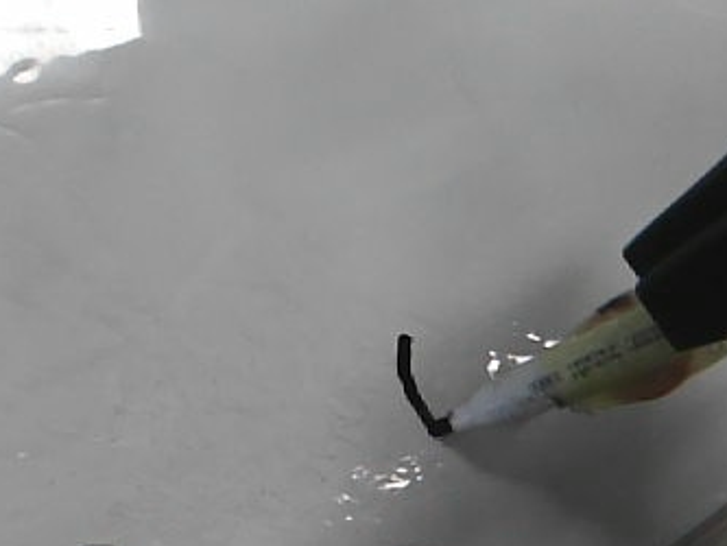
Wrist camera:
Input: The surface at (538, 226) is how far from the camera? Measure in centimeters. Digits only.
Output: 37.0
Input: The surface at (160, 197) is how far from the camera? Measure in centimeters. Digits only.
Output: 29.6
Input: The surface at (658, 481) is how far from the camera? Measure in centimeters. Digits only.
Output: 36.5
